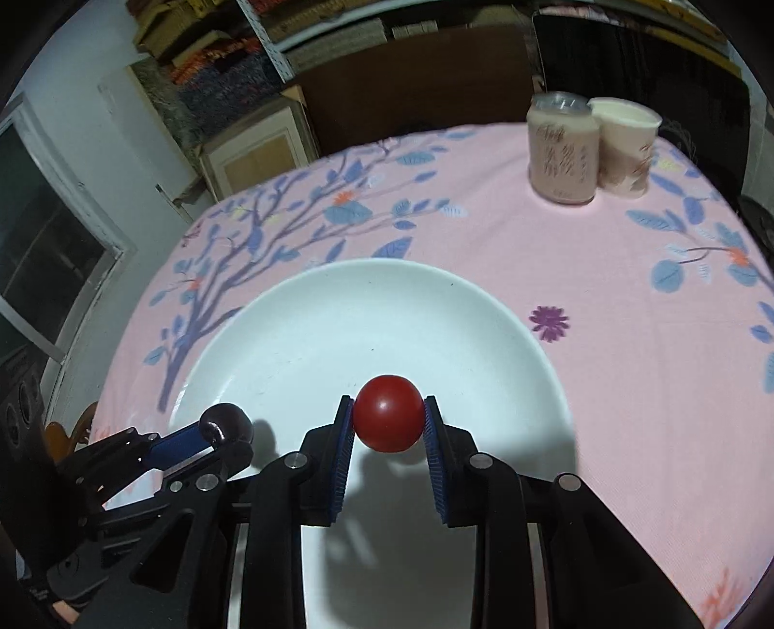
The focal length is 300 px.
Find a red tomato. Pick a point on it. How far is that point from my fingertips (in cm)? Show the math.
Where the fingertips would meet: at (391, 412), depth ≈ 12.9 cm
Red tomato: at (388, 411), depth ≈ 10.6 cm
Ahead = object depth - fingertip depth = 10.6 - 12.9 = -2.3 cm
Right of the fingertips ≈ -0.1 cm
Down from the fingertips ≈ -0.7 cm
Straight-line distance = √(ahead² + right² + down²) = √((-2.3)² + (-0.1)² + (-0.7)²) = 2.4 cm
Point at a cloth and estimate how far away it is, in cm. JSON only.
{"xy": [630, 335], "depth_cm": 14.2}
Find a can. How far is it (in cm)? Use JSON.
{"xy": [562, 129], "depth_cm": 15.7}
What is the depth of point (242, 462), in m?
0.135
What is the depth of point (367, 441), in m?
0.111
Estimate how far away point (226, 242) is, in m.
0.363
